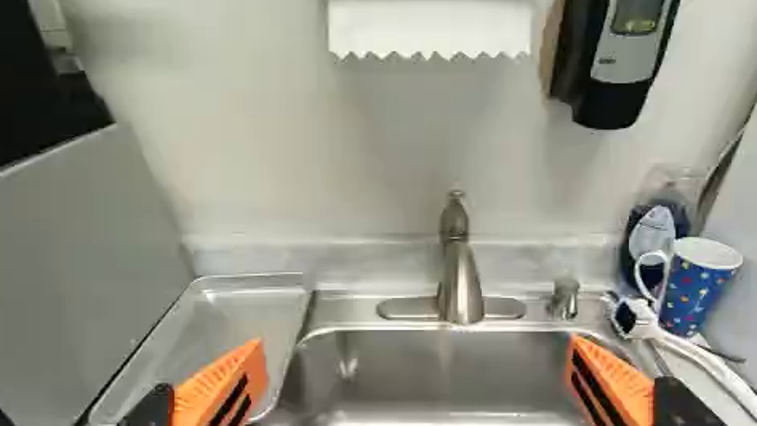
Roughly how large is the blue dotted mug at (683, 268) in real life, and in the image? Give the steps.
Actual size ≈ 12.6 cm
Edges: (657, 310), (703, 239)
Apparent size = √((703 − 657)² + (310 − 239)²) = 85 px
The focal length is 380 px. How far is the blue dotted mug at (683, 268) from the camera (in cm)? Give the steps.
Depth = focal length × actual size / apparent size = 380 × 12.6 / 85 = 56.3 cm
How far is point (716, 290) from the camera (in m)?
0.54
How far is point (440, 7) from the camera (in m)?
0.36
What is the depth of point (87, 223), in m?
0.45
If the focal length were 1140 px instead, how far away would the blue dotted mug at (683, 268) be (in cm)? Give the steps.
Depth = focal length × actual size / apparent size = 1140 × 12.6 / 85 = 169.0 cm
